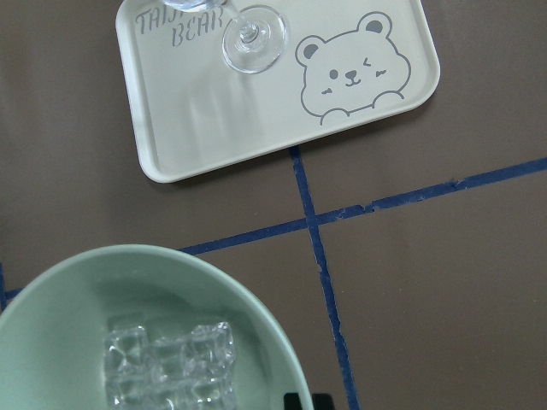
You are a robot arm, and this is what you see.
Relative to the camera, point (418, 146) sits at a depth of 35.6 cm.
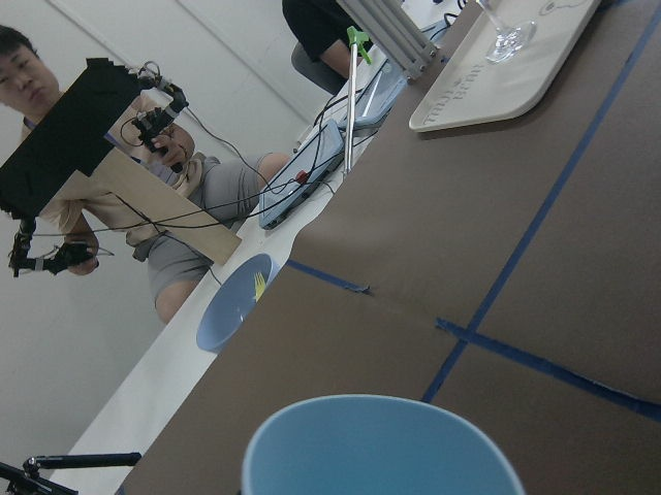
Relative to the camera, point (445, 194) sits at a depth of 53.1 cm.
